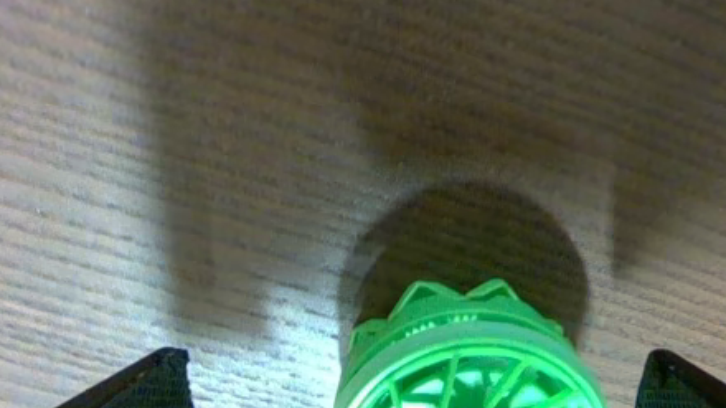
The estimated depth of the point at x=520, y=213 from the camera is 4in.
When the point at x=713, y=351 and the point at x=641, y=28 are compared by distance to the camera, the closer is the point at x=641, y=28.
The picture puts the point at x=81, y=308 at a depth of 5in.
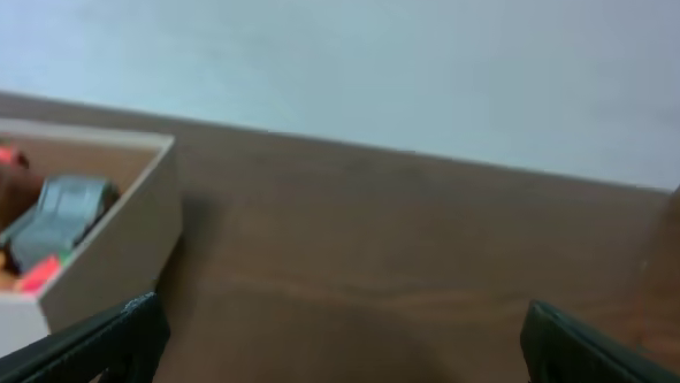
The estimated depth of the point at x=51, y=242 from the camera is 10in.
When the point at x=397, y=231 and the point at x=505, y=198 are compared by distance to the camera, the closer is the point at x=397, y=231.
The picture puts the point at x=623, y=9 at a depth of 20in.
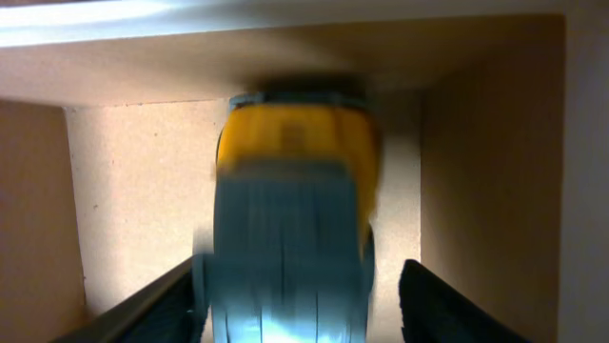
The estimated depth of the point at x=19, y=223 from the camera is 5in.
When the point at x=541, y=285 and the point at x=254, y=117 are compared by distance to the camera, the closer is the point at x=541, y=285.
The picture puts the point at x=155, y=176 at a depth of 6in.
